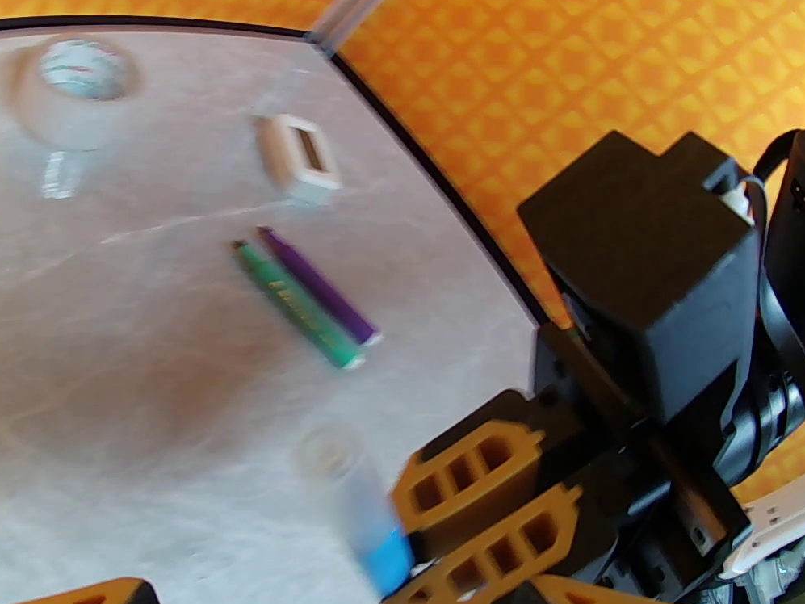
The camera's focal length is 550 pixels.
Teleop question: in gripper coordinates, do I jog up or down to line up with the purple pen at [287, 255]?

Go down.

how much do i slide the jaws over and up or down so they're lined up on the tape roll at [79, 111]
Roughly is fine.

14cm left and 7cm up, then it's aligned.

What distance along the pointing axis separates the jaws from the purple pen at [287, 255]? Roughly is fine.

Around 32cm to go.

